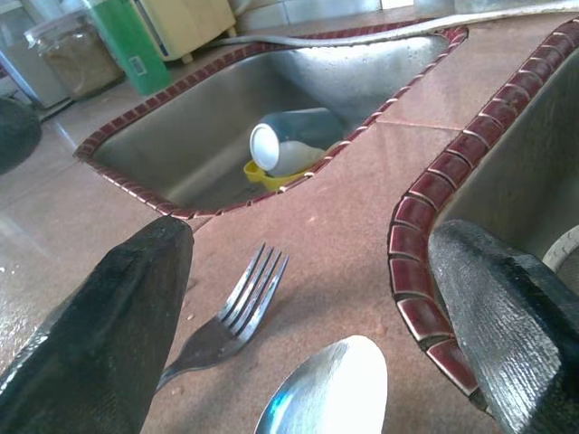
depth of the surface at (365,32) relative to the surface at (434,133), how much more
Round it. 22 cm
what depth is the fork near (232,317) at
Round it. 16 cm
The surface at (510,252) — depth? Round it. 8 cm
